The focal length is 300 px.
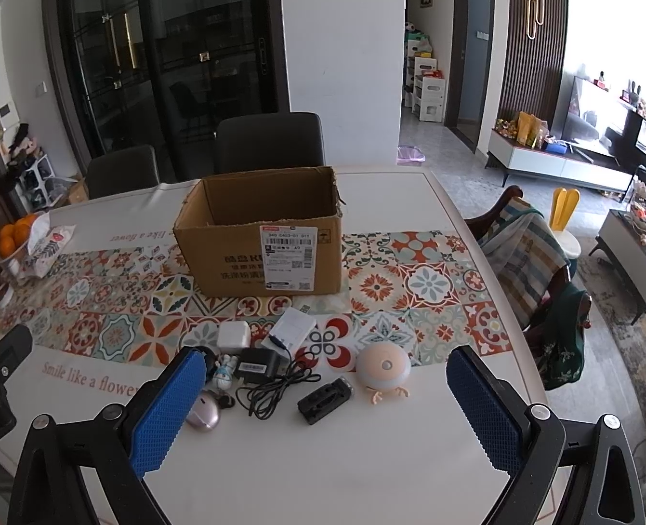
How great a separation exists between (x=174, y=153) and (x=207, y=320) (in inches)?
63.85

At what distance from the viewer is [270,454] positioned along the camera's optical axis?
11.78 inches

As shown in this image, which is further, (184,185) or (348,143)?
(348,143)

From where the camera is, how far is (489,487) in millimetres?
240

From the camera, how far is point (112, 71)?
1.234m

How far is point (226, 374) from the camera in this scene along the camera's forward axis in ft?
1.165

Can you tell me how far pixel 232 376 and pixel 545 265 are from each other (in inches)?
22.21

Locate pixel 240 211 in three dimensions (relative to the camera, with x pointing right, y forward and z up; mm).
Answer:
(-149, 520, 92)

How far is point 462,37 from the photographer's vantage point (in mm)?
2440

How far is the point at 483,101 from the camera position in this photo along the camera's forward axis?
222.0 cm

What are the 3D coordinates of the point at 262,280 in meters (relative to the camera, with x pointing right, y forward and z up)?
(-0.090, 0.440, -0.027)

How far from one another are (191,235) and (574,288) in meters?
0.611

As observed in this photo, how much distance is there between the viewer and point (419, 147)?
273.3cm

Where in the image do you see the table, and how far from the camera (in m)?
[322,488], 0.268 m

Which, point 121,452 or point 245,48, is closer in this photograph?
point 121,452

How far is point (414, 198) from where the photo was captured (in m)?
0.674

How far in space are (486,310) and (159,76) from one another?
190.0cm

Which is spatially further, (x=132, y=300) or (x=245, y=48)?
(x=245, y=48)
